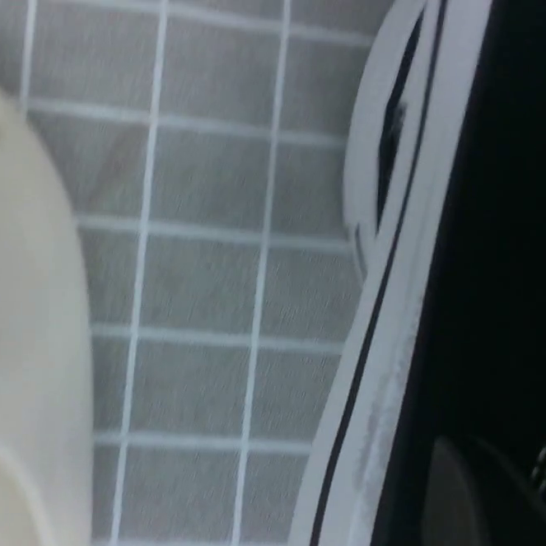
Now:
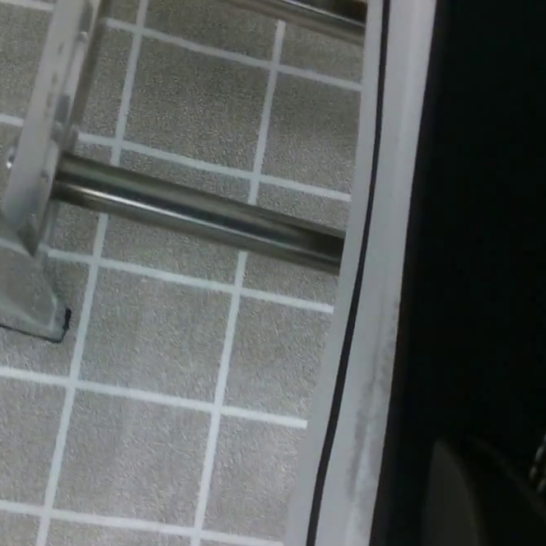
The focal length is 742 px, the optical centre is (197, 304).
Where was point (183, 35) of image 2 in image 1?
out of view
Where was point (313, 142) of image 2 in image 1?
out of view
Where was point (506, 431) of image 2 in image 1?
on the gripper
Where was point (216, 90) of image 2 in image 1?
out of view
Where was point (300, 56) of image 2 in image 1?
out of view
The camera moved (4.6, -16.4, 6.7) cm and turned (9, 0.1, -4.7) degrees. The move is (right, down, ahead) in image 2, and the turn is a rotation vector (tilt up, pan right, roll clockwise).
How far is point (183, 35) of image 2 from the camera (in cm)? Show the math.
In image 1: out of view, so can't triangulate
Estimated depth ~ 26.2 cm
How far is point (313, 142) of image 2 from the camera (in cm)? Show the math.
In image 1: out of view, so can't triangulate
Estimated depth ~ 26.6 cm
